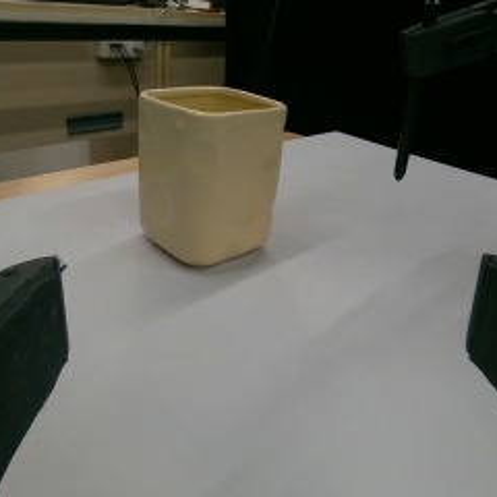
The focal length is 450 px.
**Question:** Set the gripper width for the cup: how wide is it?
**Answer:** about 0.097 meters

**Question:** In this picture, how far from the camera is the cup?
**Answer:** about 0.276 meters

